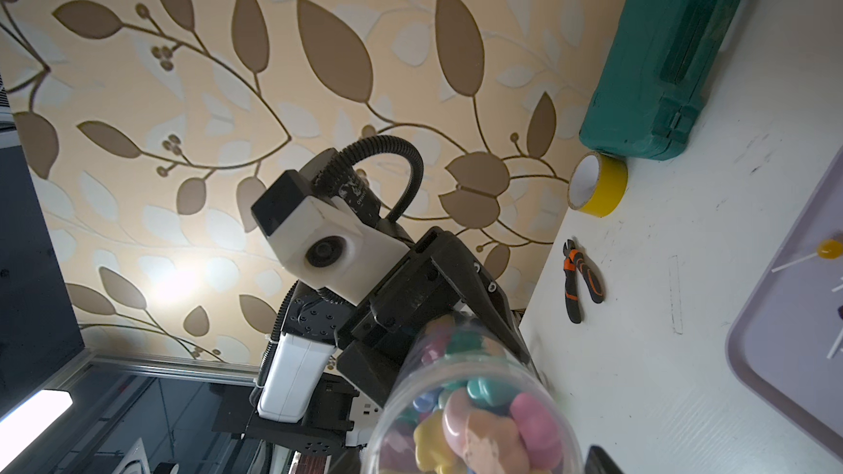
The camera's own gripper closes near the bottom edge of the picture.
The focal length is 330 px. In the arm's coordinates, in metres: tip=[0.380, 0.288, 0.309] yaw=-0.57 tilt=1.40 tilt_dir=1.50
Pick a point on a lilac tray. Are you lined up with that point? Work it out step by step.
Lilac tray: at (840, 397)
Going straight down, the gripper lands: right of the image
Offset right in the image ≈ -0.032 m
Offset up in the image ≈ 0.056 m
Image right, in the arm's axes = (cos(yaw), sin(yaw)) = (cos(-0.57), sin(-0.57)) = (0.842, -0.540)
Image up, in the arm's axes = (-sin(yaw), cos(yaw)) = (0.540, 0.842)
Move = offset right × image right + offset up × image up = -0.032 × (0.842, -0.540) + 0.056 × (0.540, 0.842) = (0.003, 0.064) m
Goal = tip + move = (0.380, 0.288) + (0.003, 0.064) = (0.383, 0.352) m
Distance to move = √(0.003² + 0.064²) = 0.064 m
Lined up (within 0.02 m)? 0.064 ≥ 0.02, so no
